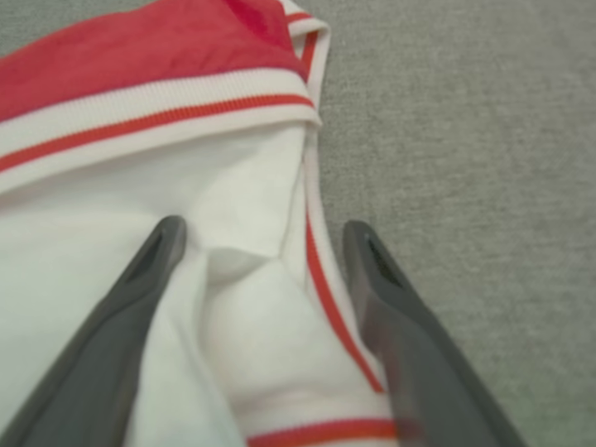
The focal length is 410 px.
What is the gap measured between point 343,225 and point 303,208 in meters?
0.01

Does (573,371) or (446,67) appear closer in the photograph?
(573,371)

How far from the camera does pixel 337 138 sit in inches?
4.28

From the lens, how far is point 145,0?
152mm

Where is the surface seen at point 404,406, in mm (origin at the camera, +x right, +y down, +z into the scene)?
(18, 31, 70)

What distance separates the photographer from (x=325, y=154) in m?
0.11

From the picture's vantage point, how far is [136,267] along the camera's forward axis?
8.2 cm

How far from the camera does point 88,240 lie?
9.4 cm

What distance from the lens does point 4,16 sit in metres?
0.15

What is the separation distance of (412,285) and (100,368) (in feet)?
0.20

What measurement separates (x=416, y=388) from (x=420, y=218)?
4.0 centimetres

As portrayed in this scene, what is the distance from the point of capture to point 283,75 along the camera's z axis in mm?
103

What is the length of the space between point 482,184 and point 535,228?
15 mm

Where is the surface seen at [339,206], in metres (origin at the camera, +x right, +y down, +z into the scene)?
(0.010, -0.004, 0.098)

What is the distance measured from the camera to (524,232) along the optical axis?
0.09m

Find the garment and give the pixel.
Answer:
[70,64]

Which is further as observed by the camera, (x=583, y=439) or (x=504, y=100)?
(x=504, y=100)
